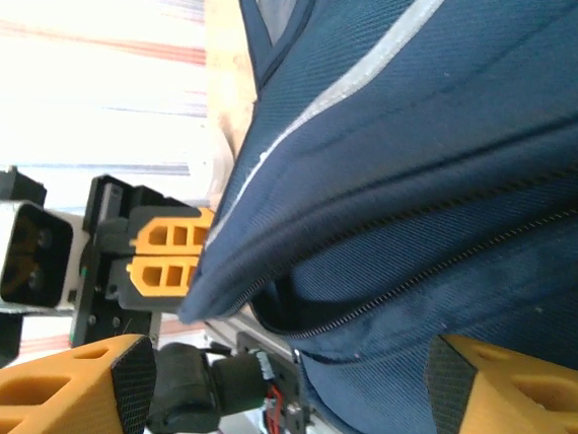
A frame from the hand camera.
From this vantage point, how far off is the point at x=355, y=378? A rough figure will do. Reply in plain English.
In this image, the depth of the point at x=355, y=378 is roughly 131 millimetres.
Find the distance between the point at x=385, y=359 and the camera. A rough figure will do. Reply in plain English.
The point at x=385, y=359 appears at a camera distance of 121 millimetres.
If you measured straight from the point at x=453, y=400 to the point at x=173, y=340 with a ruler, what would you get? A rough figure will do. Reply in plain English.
From the point at x=453, y=400 to the point at x=173, y=340 it is 738 millimetres.
